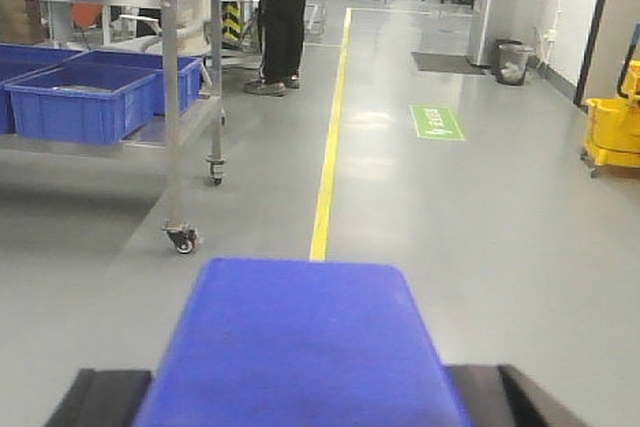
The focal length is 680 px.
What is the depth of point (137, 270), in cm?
210.3
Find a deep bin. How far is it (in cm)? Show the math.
Position in the image: (88, 104)
Edges: (12, 99), (153, 108)
Size in the image = √((153 − 12)² + (108 − 99)²) = 141 px
Physical size ≈ 45.0 cm
Distance from the camera = focal length × physical size ÷ size in the image = 680 × 45.0 ÷ 141 = 217.0 cm
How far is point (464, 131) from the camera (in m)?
3.49
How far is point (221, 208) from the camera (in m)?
2.54
